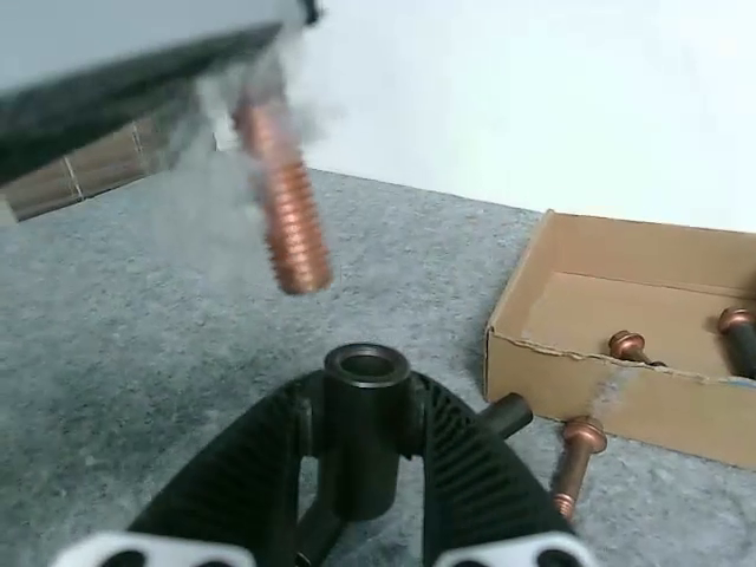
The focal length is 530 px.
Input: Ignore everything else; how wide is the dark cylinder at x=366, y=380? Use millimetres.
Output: 17 mm, roughly.
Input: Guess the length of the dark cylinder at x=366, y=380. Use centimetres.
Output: That's around 4.0 cm.
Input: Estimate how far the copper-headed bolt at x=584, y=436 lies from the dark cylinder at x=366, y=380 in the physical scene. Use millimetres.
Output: Close to 182 mm.
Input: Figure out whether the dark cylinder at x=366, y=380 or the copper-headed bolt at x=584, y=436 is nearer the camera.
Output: Looks like the dark cylinder.
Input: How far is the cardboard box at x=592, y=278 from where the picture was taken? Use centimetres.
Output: Approximately 39.1 cm.
